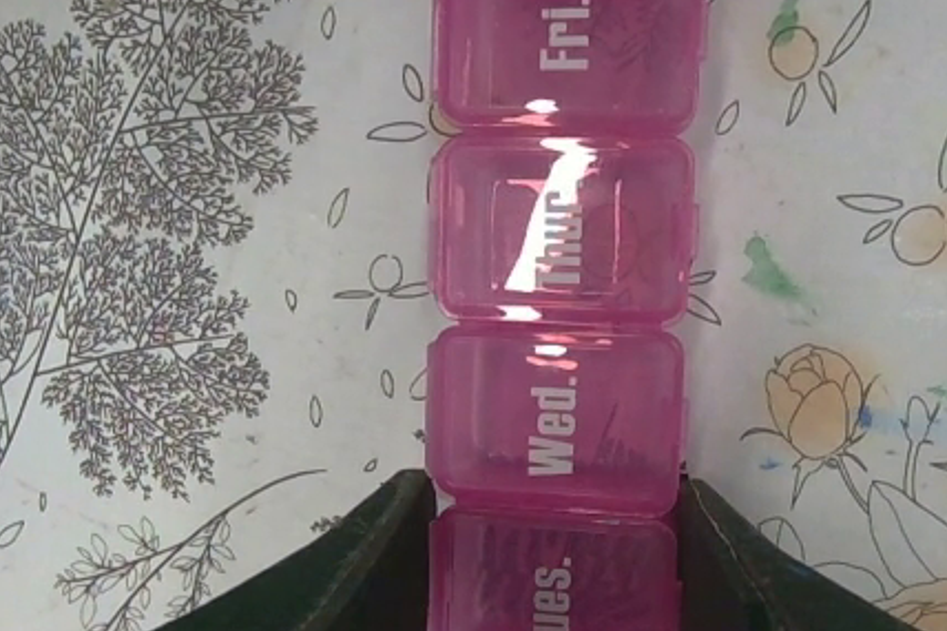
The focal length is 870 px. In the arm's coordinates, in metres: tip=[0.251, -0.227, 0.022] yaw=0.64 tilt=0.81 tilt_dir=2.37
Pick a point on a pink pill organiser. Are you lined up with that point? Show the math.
Pink pill organiser: at (558, 229)
Spot straight below the gripper: (554, 495)
Error right in the image: about 0.004 m
Error up in the image: about 0.043 m
Image right, in the arm's axes = (cos(yaw), sin(yaw)) = (cos(0.64), sin(0.64)) = (0.802, 0.597)
Image up, in the arm's axes = (-sin(yaw), cos(yaw)) = (-0.597, 0.802)
Move = error right * image right + error up * image up = 0.004 * (0.802, 0.597) + 0.043 * (-0.597, 0.802) = (-0.022, 0.037) m
Target = tip + move = (0.251, -0.227) + (-0.022, 0.037) = (0.229, -0.190) m
Length of the move = sqrt((-0.022)^2 + 0.037^2) = 0.043 m
Lined up (within 0.02 m)? 0.043 >= 0.02, so no
